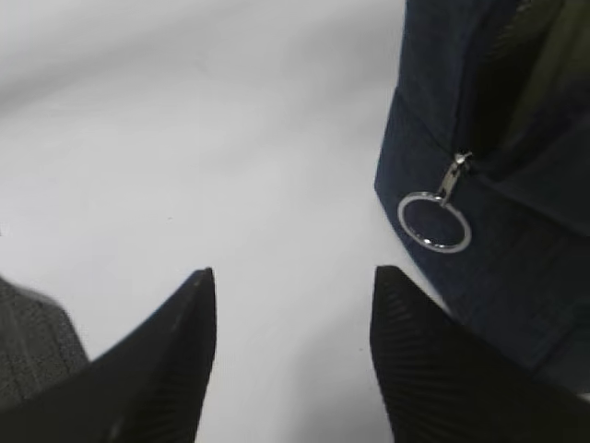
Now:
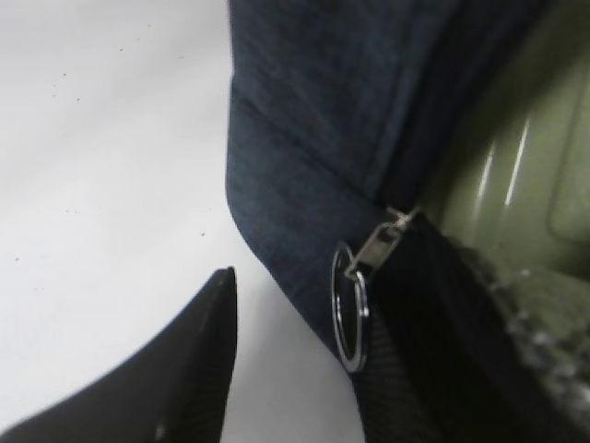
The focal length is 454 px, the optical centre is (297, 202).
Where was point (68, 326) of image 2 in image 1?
[259, 238]
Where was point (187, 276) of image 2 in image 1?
[331, 224]
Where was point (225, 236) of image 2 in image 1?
[357, 207]
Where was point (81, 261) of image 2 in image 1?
[268, 206]
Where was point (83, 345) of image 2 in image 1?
[266, 249]
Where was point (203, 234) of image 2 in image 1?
[343, 203]
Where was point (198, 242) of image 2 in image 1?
[340, 207]
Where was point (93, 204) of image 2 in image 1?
[278, 176]
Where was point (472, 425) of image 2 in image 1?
on the gripper
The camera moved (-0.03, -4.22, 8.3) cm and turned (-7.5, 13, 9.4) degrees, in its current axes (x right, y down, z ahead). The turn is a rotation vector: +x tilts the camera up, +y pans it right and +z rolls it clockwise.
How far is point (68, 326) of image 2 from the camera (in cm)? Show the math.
In image 1: (259, 238)
Lens distortion: small
Corrected for the turn = (259, 238) rotated by (7.5, -13, -9.4) degrees = (154, 193)
Disparity in y = 193 - 326 = -133 px
Pixels from centre = 193 - 202 = -9 px
Depth = (focal length * move down - pixels from centre * move ahead) / disparity = (454 * (-4.22) - (-9) * 8.3) / (-133) = (-1915.88 - (-74.7)) / (-133) = -1841.18 / (-133) = 13.8 cm
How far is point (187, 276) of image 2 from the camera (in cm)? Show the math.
In image 1: (331, 224)
Lens distortion: small
Corrected for the turn = (331, 224) rotated by (7.5, -13, -9.4) degrees = (226, 167)
Disparity in y = 167 - 276 = -109 px
Pixels from centre = 167 - 202 = -35 px
Depth = (focal length * move down - pixels from centre * move ahead) / disparity = (454 * (-4.22) - (-35) * 8.3) / (-109) = (-1915.88 - (-290.5)) / (-109) = -1625.38 / (-109) = 14.9 cm
